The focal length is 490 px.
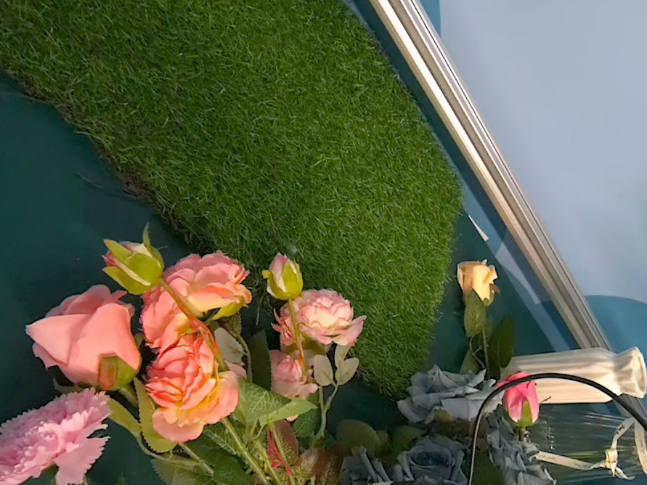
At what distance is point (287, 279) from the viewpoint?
35.8 centimetres

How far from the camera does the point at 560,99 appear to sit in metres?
0.517

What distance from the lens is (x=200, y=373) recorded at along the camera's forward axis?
0.276 meters

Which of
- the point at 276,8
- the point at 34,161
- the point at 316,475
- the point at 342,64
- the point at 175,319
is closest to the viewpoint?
the point at 175,319

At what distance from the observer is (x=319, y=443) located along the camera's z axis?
39.3 centimetres

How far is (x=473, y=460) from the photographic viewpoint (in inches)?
15.77

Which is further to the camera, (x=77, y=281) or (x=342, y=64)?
(x=342, y=64)

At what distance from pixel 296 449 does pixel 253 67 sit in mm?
288

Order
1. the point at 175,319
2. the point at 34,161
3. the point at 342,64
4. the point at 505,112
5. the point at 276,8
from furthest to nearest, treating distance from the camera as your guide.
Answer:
the point at 505,112
the point at 342,64
the point at 276,8
the point at 34,161
the point at 175,319

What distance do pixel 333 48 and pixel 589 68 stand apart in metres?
0.256

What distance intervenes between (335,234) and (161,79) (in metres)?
0.180

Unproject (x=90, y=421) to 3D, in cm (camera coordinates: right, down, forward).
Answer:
(-12.2, 8.9, 25.9)

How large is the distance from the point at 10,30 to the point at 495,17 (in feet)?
1.337

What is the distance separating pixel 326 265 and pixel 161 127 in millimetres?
168

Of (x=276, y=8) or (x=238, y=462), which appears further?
(x=276, y=8)

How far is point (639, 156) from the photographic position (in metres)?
0.516

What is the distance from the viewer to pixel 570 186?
0.577m

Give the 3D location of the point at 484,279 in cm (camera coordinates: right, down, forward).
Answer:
(19.5, 4.5, 57.0)

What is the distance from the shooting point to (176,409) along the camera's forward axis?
0.274 m

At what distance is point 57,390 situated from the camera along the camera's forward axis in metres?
0.285

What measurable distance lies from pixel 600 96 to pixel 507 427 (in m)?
0.330

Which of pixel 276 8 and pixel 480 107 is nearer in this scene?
pixel 276 8

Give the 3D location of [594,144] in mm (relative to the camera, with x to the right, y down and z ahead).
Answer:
(302, -100, 532)
